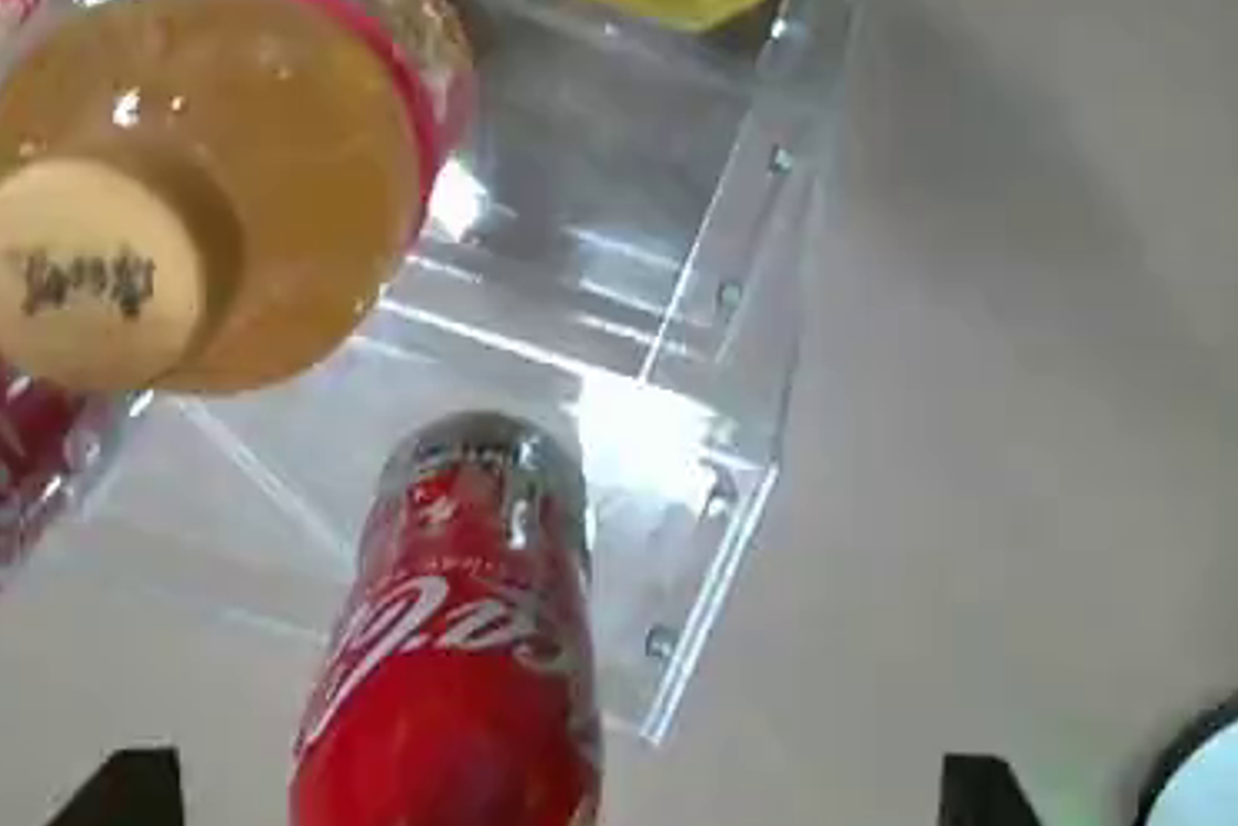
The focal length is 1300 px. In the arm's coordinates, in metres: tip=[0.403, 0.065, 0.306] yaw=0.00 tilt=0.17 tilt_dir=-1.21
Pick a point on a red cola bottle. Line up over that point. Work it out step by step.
Red cola bottle: at (444, 771)
Spot straight below the gripper: (574, 248)
Error right in the image: about -0.019 m
Error up in the image: about -0.020 m
Image right, in the arm's axes = (cos(yaw), sin(yaw)) = (cos(0.00), sin(0.00)) = (1.000, 0.000)
Image up, in the arm's axes = (-sin(yaw), cos(yaw)) = (0.000, 1.000)
Move = error right * image right + error up * image up = -0.019 * (1.000, 0.000) + (-0.020) * (0.000, 1.000) = (-0.019, -0.020) m
Target = tip + move = (0.403, 0.065) + (-0.019, -0.020) = (0.384, 0.045) m
Distance to move = sqrt((-0.019)^2 + (-0.020)^2) = 0.028 m
Lined up already (within 0.02 m)? 0.028 >= 0.02, so no
